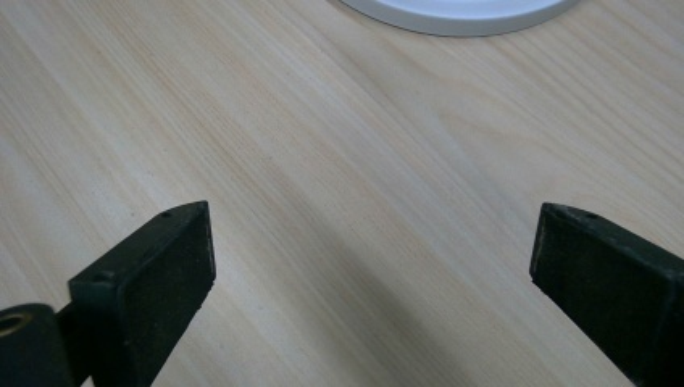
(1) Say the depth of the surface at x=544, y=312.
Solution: approximately 6.0 in
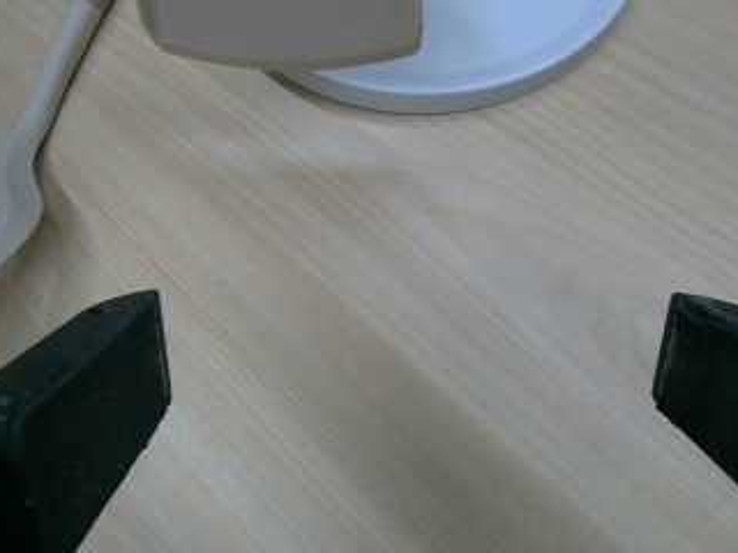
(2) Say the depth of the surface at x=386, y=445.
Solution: approximately 6.9 in
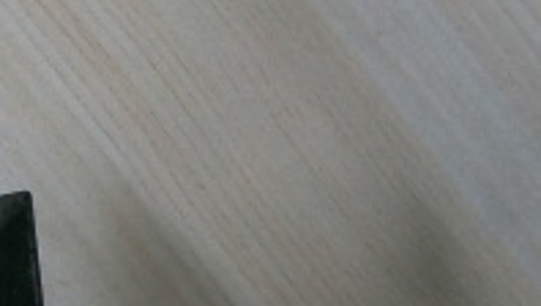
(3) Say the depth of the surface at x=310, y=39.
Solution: approximately 4.9 in
